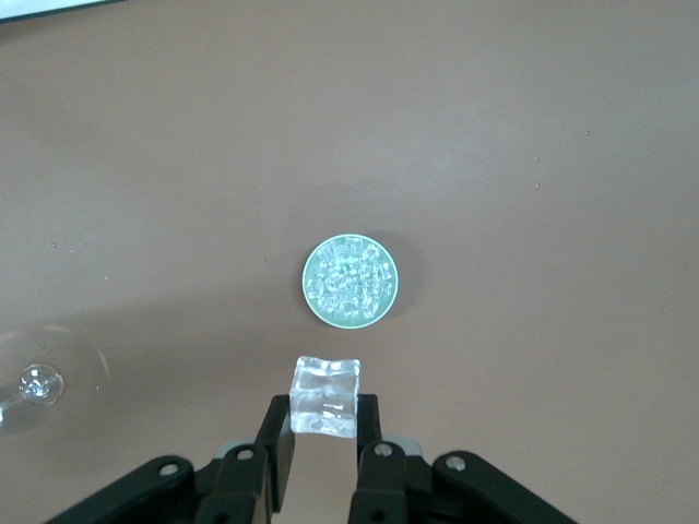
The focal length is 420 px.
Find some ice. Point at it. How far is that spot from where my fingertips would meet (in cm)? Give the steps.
Where the fingertips would meet: pixel (324, 417), depth ≈ 16.4 cm
Ice: pixel (323, 392), depth ≈ 15.7 cm
Forward = object depth - fingertip depth = 15.7 - 16.4 = -0.7 cm
Right of the fingertips ≈ 0.0 cm
Down from the fingertips ≈ -1.2 cm
Straight-line distance = sqrt(forward^2 + right^2 + down^2) = sqrt((-0.7)^2 + 0.0^2 + (-1.2)^2) = 1.4 cm
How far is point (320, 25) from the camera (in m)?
0.61
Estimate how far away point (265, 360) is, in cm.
66.4
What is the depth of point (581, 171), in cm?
62.2
